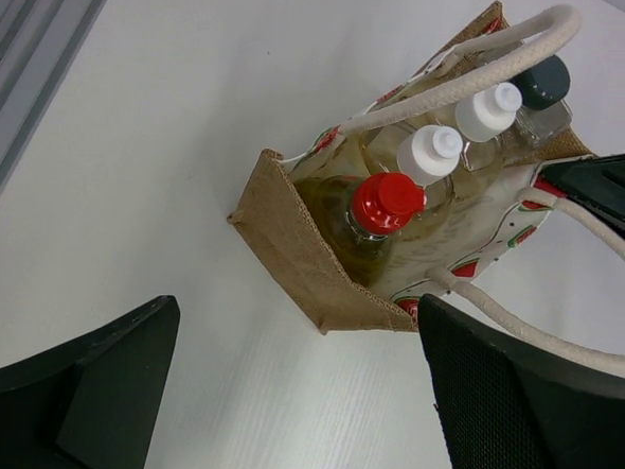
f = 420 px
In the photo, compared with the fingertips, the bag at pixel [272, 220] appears higher.
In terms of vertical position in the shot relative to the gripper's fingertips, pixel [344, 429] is further down.
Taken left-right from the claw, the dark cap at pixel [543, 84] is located 15.6 cm to the right.
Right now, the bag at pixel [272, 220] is 14.8 cm from the gripper tips.
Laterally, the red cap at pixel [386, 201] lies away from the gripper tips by 4.4 cm to the right.
